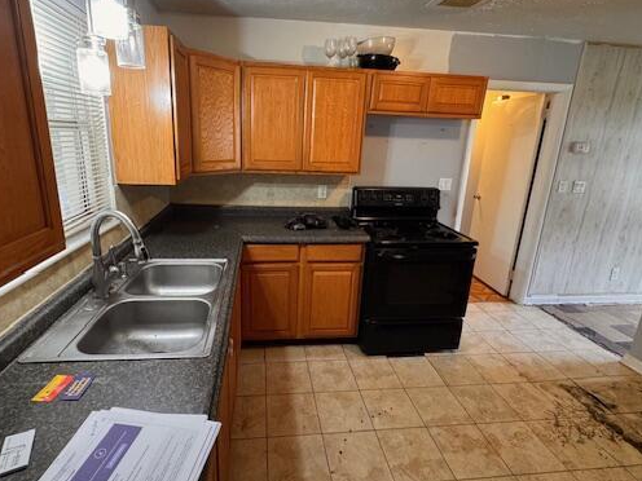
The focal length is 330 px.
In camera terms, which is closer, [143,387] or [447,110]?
[143,387]

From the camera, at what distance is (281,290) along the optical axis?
2451 millimetres

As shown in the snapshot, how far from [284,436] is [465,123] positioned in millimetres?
2803

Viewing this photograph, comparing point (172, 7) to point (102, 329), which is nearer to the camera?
point (102, 329)

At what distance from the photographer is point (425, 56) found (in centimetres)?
273

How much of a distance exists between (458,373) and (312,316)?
111 cm

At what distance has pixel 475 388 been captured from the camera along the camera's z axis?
93.3 inches

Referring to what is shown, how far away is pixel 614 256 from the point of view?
11.8 ft

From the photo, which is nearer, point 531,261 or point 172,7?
point 172,7

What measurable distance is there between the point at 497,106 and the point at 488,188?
0.88m

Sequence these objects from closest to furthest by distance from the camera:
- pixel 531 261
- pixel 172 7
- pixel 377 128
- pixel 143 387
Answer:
pixel 143 387 → pixel 172 7 → pixel 377 128 → pixel 531 261

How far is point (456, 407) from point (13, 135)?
247 centimetres

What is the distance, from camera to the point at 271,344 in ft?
8.65

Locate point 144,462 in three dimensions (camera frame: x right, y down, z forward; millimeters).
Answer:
(-382, 471, 707)

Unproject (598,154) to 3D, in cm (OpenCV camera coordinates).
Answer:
(253, -81, 322)

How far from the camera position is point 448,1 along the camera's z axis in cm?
209

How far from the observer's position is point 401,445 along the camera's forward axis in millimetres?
1890

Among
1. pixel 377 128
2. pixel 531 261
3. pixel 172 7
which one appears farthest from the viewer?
pixel 531 261

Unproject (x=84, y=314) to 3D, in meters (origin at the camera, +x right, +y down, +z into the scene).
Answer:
(-0.93, 0.29, 1.24)

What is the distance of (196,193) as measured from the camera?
2.72m

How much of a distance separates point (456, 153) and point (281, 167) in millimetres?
1620

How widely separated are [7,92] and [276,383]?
2091mm

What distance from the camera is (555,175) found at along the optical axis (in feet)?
10.5
